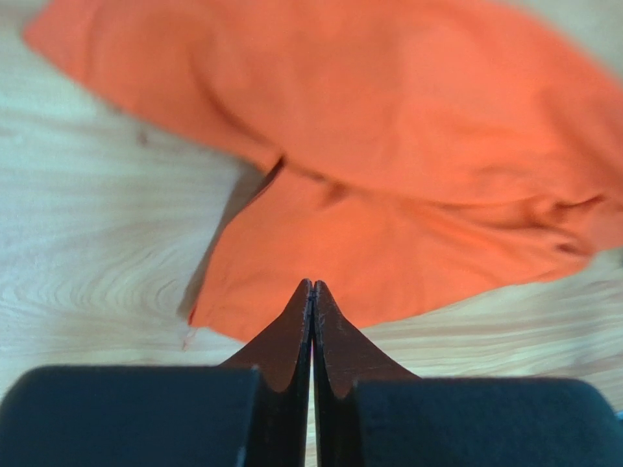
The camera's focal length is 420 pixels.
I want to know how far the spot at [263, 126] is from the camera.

27.2 centimeters

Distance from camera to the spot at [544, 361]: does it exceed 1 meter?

no

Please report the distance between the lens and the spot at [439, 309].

35.9 centimeters

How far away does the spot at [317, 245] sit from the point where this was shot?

29.9 centimeters

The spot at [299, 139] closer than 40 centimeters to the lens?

yes

